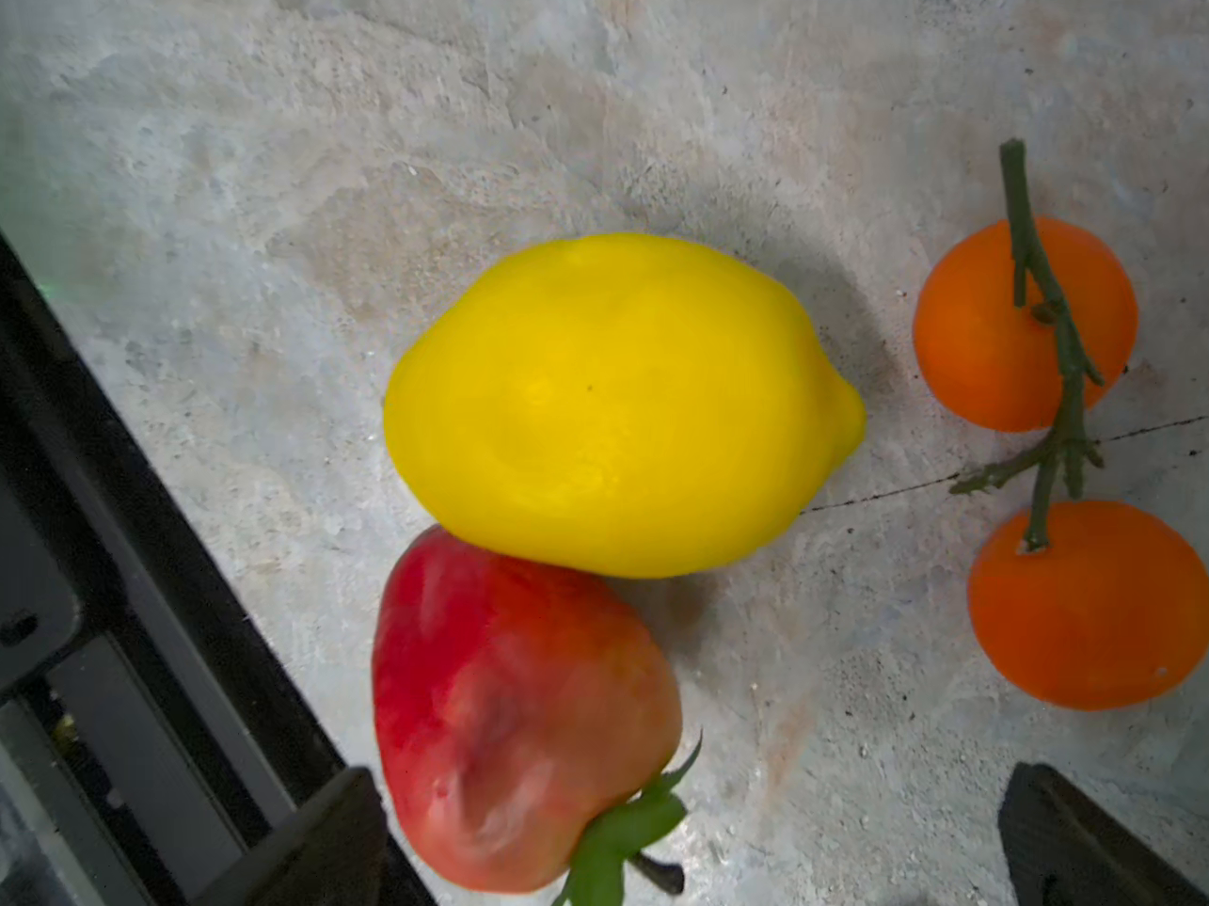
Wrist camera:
[request] How far is the lemon from where the picture was taken? I need it in inches. A rough figure will do. Tell me briefly.
[reply] Close to 4 in.
[request] Does the width of the lemon exceed 6 in? Answer yes or no.
[reply] No.
